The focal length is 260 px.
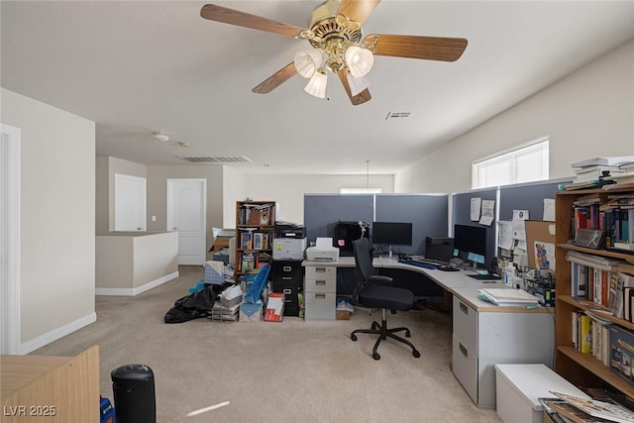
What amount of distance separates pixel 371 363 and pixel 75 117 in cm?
408

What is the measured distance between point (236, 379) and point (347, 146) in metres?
3.55

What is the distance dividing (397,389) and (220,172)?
548 centimetres

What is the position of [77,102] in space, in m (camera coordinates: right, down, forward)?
(-2.39, -1.09, 2.61)

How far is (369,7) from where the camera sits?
117cm

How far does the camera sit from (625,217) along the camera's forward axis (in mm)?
1391

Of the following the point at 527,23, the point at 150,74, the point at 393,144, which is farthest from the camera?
the point at 393,144

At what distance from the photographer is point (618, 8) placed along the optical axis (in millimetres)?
1419

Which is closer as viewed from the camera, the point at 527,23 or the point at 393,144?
the point at 527,23

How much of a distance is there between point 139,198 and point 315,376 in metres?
5.75

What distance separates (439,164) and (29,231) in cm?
548

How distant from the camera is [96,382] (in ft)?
3.54

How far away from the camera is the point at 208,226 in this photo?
6.11m

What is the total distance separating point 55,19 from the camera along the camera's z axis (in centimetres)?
150

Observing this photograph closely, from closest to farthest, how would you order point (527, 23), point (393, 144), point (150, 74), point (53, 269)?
point (527, 23) → point (150, 74) → point (53, 269) → point (393, 144)

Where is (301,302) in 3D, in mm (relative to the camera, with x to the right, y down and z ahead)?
(-196, 1166, 3344)

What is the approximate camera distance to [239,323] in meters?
3.19

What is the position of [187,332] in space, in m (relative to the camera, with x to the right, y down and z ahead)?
(-1.45, 1.36, 2.94)

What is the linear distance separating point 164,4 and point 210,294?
3069 mm

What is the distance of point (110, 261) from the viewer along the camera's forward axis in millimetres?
4164

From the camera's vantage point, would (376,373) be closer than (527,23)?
No

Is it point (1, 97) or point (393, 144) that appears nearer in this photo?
point (1, 97)

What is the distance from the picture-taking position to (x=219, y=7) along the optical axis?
3.65 ft
